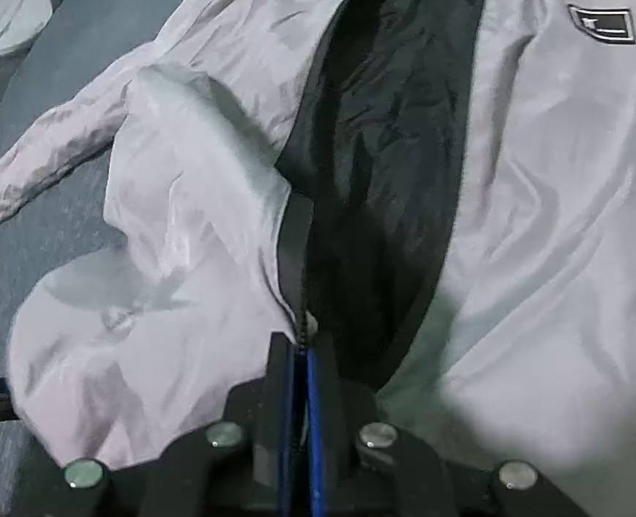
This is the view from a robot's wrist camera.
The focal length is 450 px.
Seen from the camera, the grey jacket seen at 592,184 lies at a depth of 187 mm.
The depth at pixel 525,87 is 223 mm.
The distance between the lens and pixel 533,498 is 65 mm.
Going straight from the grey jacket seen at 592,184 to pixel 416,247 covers 96 mm.
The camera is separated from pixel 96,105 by 452 mm.
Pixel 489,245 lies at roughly 206 mm from the camera.
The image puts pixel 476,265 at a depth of 206 mm.
